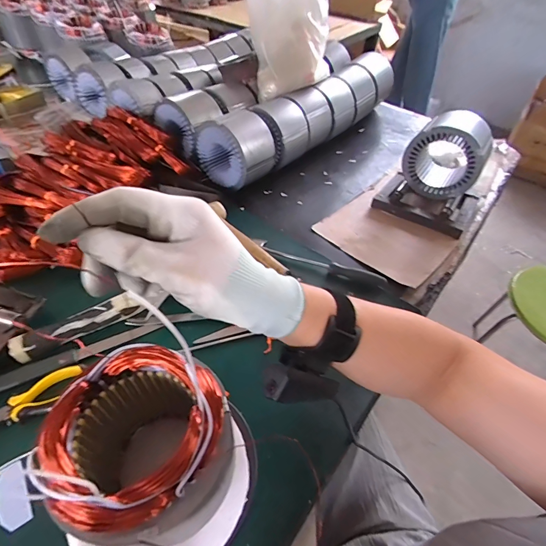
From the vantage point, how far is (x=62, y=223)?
0.19 m

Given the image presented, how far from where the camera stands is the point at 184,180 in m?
0.77

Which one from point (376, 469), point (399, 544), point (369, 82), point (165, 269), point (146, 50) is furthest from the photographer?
point (146, 50)

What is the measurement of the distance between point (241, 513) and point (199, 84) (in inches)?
41.17

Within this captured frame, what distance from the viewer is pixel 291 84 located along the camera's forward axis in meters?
0.93

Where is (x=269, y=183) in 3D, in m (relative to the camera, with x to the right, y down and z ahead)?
(-0.009, -0.229, 0.865)

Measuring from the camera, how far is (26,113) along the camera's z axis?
37.59 inches

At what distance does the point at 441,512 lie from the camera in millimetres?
1098

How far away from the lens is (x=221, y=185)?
2.613ft

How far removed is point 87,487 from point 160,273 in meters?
0.17

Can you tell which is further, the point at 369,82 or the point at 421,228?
the point at 369,82

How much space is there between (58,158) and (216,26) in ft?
4.90

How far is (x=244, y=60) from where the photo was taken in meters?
0.90

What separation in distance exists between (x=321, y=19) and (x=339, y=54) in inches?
14.74

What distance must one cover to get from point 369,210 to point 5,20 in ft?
4.96

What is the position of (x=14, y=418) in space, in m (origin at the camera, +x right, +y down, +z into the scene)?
(-0.324, 0.182, 0.422)

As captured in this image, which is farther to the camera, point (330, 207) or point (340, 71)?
point (340, 71)

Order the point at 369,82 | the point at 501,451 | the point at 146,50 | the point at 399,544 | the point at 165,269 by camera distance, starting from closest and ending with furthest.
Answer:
the point at 165,269
the point at 501,451
the point at 399,544
the point at 369,82
the point at 146,50

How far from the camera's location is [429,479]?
1113mm

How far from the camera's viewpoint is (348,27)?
1.67 metres

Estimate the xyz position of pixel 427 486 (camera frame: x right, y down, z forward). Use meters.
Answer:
(0.515, 0.709, 1.119)

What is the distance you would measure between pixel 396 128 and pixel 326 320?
1.15 metres

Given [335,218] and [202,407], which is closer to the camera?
[202,407]
